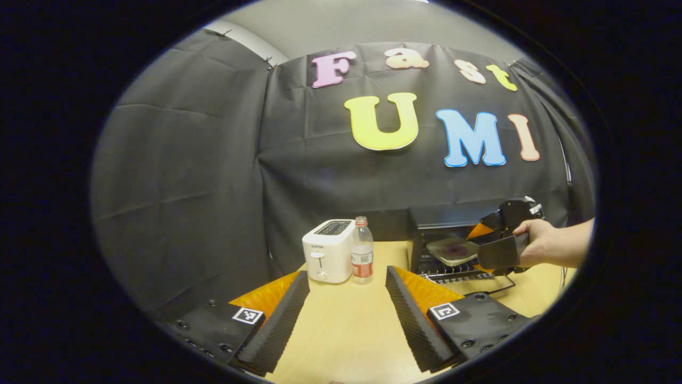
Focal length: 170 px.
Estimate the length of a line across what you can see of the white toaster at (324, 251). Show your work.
True span ≈ 13.4 cm
Edge pixels: (303, 251), (350, 251)
Apparent span = 350 − 303 = 47 px
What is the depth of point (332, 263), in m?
0.443
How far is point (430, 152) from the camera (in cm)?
68.3
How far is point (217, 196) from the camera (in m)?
0.601
